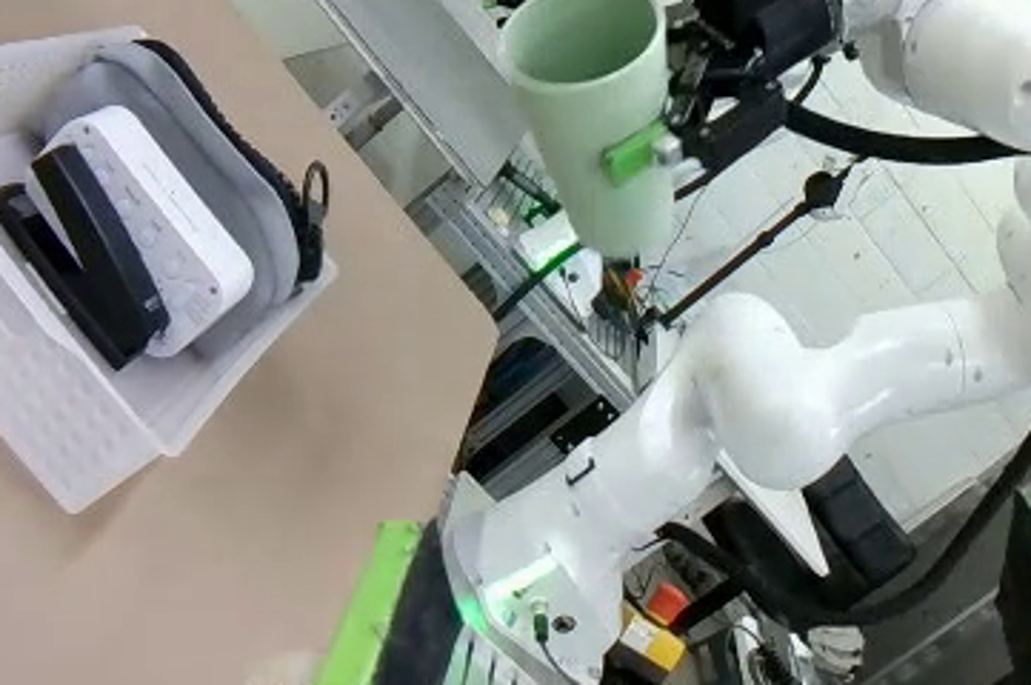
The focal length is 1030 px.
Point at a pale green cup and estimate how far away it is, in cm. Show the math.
Pixel: (586, 44)
Edges: (529, 124), (657, 115)
Apparent size = sqrt((657 - 529)**2 + (124 - 115)**2) = 128 px
Real size ~ 6.4 cm
Distance from the camera = focal length * real size / apparent size = 1030 * 6.4 / 128 = 51.5 cm
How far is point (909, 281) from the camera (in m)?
3.761
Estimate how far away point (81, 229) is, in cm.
44.9
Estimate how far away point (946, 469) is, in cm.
377.2
